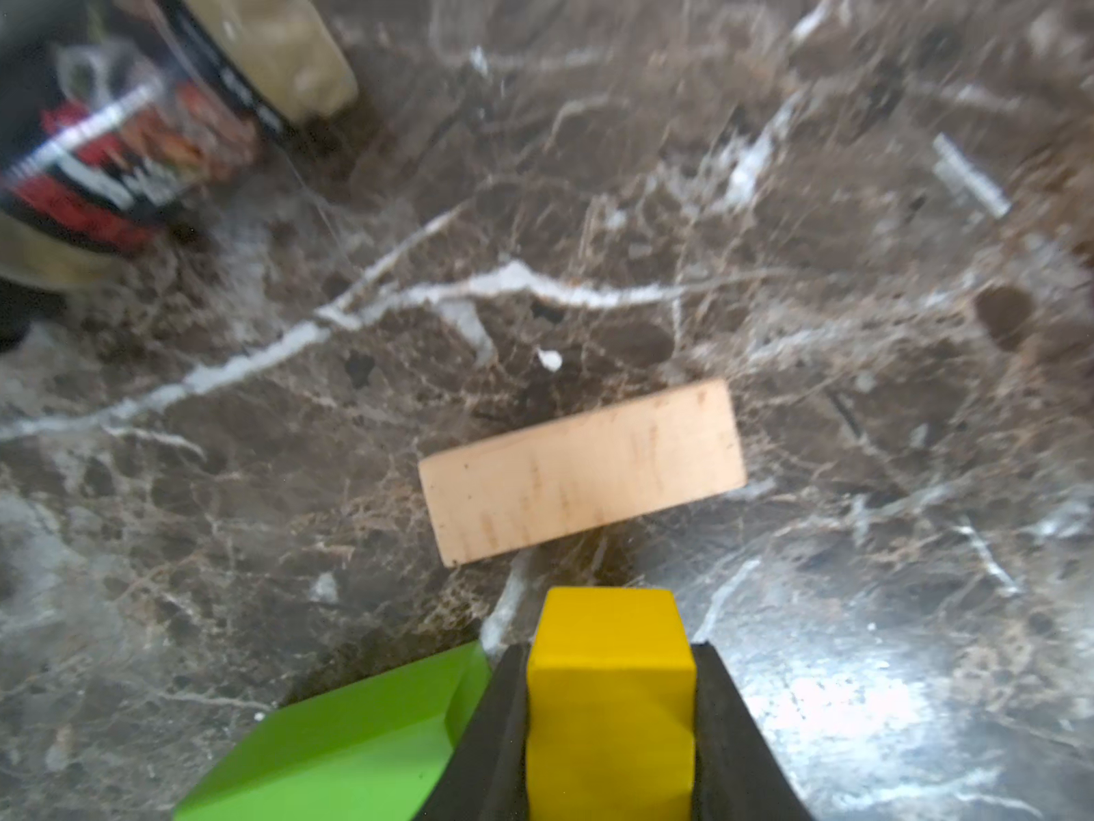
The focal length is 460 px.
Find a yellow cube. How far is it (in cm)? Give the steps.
Position in the image: (611, 665)
Edges: (529, 703), (693, 706)
Apparent size = √((693 - 529)² + (706 - 703)²) = 164 px
Real size ≈ 2.8 cm
Depth = focal length · real size / apparent size = 460 · 2.8 / 164 = 7.9 cm
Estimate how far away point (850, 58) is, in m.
0.12
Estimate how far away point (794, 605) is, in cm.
12.6
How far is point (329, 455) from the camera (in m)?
0.12
